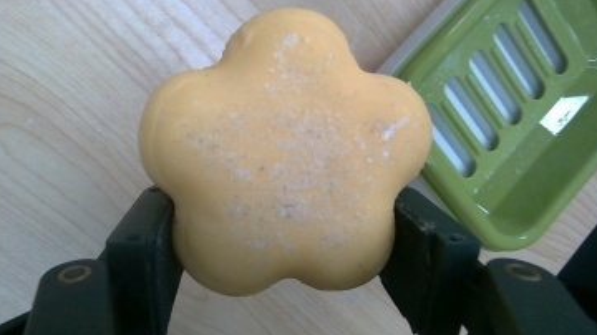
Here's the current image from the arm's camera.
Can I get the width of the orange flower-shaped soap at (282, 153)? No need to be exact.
6cm
